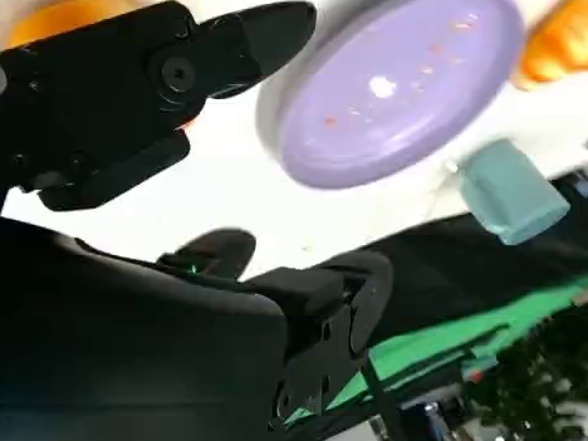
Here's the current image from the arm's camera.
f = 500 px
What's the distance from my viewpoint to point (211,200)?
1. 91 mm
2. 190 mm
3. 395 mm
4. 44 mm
3
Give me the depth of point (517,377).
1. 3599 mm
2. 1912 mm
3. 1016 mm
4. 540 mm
1
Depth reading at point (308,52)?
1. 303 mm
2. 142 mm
1
